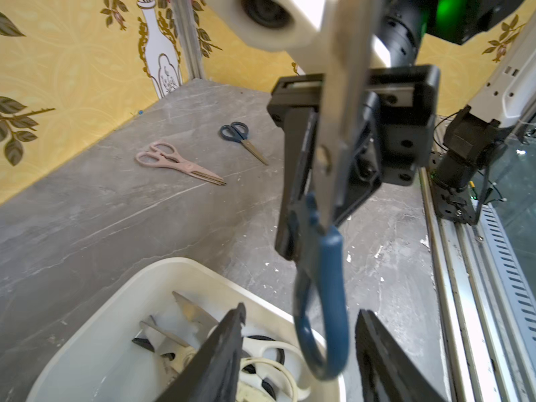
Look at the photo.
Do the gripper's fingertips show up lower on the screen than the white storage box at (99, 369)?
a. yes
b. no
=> b
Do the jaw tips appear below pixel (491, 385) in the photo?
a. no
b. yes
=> a
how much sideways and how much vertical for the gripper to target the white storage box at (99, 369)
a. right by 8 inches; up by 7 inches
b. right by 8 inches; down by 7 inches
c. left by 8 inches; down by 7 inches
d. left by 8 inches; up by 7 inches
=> c
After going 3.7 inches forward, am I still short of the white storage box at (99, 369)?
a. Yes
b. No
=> b
